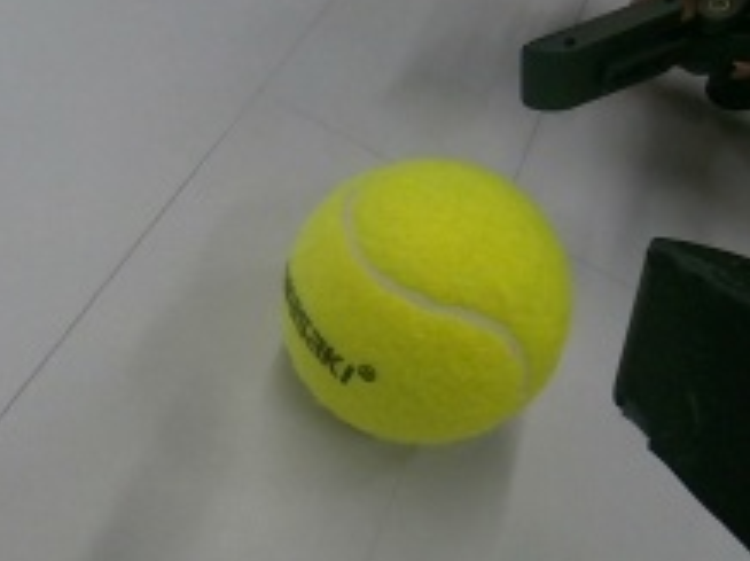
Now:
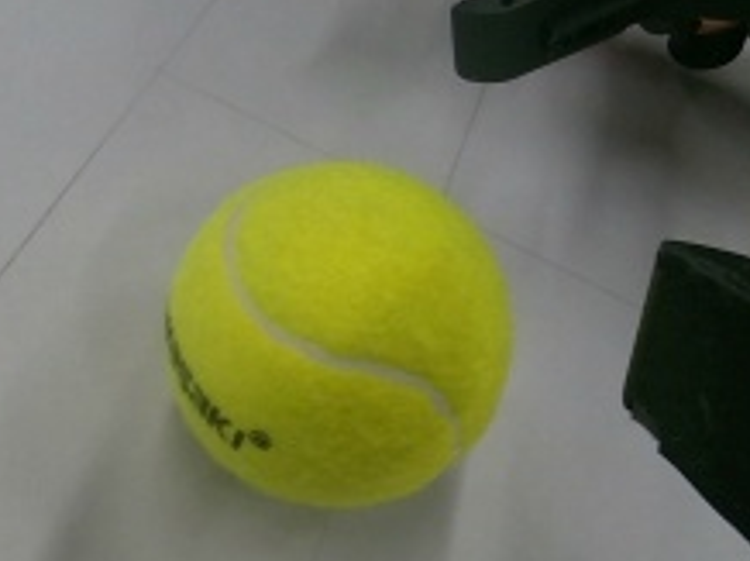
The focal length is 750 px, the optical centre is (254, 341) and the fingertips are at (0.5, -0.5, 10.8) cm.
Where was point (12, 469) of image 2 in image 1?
[141, 408]
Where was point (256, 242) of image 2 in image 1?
[370, 215]
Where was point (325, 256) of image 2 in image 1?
[427, 225]
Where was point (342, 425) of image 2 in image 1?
[437, 359]
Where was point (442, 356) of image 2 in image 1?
[519, 308]
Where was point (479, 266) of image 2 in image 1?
[548, 243]
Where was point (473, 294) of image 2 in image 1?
[543, 262]
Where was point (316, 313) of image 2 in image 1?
[419, 269]
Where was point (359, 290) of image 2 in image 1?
[454, 252]
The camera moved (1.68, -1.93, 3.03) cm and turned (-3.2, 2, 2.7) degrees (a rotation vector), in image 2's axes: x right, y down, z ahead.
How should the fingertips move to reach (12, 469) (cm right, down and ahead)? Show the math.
Match in image 1: (141, 408)
Lens distortion: small
With the camera's turn undone = (141, 408) rotated by (3.2, -2, -2.7) degrees = (117, 372)
Parallax in x = 117 - 12 = 105 px
Pixels from centre = 117 - 254 = -137 px
Depth = (focal length × move right - pixels from centre × move ahead) / parallax = (750 × 1.68 - (-137) × 3.03) / 105 = (1260 - (-415.11)) / 105 = 1675.11 / 105 = 16.0 cm
Right of the camera = (x - centre x) × depth / focal length = (12 - 254) × 16.0 / 750 = -5.2 cm
Down from the camera = (y - centre y) × depth / focal length = (469 - 341) × 16.0 / 750 = 2.7 cm
Offset = (right, down, depth) - fingertips = (-5.2, 2.7, 16.0) - (0.5, -0.5, 10.8) = (-5.7, 3.2, 5.2) cm
Between the fingers? no
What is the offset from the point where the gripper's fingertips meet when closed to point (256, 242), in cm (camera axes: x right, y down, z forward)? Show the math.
Match in image 1: (370, 215)
Lens distortion: small
With the camera's turn undone = (370, 215) rotated by (3.2, -2, -2.7) degrees = (337, 167)
Parallax in x = 337 - 256 = 81 px
Pixels from centre = 337 - 254 = 83 px
Depth = (focal length × move right - pixels from centre × move ahead) / parallax = (750 × 1.68 - 83 × 3.03) / 81 = (1260 - 251.49) / 81 = 1008.51 / 81 = 12.5 cm
Right of the camera = (x - centre x) × depth / focal length = (256 - 254) × 12.5 / 750 = 0.0 cm
Down from the camera = (y - centre y) × depth / focal length = (242 - 341) × 12.5 / 750 = -1.6 cm
Offset = (right, down, depth) - fingertips = (0.0, -1.6, 12.5) - (0.5, -0.5, 10.8) = (-0.5, -1.1, 1.7) cm
Between the fingers? no
